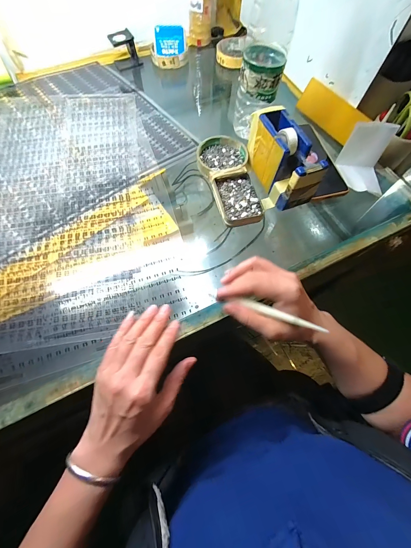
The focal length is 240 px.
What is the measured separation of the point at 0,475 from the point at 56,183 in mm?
1505

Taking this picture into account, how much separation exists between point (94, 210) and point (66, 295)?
132 mm

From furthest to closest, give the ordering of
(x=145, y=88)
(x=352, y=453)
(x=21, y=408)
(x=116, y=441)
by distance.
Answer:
(x=145, y=88) → (x=21, y=408) → (x=116, y=441) → (x=352, y=453)

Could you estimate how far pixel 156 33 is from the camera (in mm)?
503

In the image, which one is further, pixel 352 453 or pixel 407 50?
pixel 407 50

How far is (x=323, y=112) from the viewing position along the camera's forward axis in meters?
0.45

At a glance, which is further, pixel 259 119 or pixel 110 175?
pixel 110 175

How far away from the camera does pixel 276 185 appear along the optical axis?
35.8 centimetres

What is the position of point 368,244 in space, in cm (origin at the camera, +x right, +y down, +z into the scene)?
(24.2, -4.4, 35.5)

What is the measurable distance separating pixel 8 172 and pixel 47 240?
0.16 m

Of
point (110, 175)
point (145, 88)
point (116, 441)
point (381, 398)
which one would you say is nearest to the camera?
point (116, 441)

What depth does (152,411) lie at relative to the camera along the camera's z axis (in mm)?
243

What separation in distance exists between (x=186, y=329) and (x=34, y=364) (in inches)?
6.98

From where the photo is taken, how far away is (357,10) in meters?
0.36

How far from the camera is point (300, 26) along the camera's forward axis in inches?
17.70

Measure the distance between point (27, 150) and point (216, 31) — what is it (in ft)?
1.75

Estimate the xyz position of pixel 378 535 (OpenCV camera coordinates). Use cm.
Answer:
(10.9, 16.5, 15.1)

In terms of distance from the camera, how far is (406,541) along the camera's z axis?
0.15 meters

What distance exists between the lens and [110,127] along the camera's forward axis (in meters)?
0.43

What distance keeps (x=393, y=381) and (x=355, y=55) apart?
19.47 inches

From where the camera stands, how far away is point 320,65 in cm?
45.1

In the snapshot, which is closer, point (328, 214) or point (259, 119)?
point (259, 119)

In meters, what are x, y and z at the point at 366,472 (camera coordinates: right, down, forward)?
(0.127, 0.156, 0.188)
